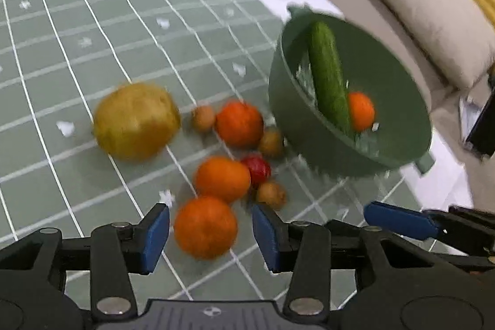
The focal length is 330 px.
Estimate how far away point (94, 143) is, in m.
0.267
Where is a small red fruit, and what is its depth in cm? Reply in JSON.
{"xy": [257, 169], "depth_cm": 27.4}
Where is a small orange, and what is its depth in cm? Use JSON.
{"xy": [360, 111], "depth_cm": 34.2}
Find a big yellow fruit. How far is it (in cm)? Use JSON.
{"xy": [136, 127], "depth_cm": 22.8}
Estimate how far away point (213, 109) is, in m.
0.324
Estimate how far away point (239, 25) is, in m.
0.409
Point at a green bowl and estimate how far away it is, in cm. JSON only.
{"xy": [297, 111], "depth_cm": 26.6}
